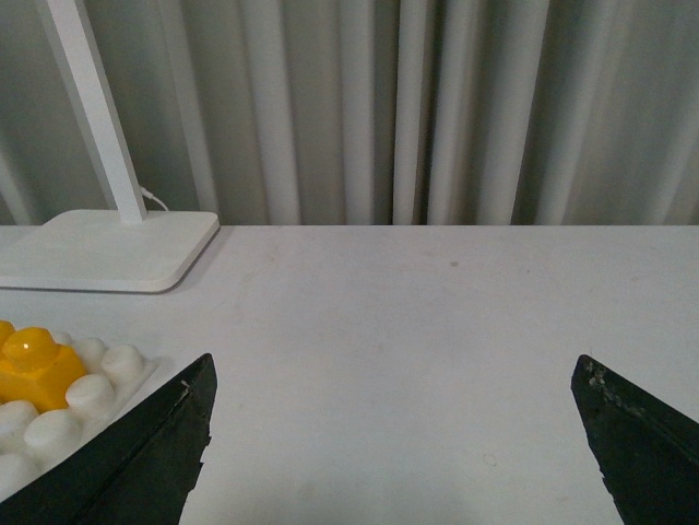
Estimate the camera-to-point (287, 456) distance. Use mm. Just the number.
275
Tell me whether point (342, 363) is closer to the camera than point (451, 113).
yes
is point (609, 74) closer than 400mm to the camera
no
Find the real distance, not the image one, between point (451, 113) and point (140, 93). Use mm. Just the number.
383
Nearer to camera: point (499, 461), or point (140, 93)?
point (499, 461)
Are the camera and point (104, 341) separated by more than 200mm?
yes
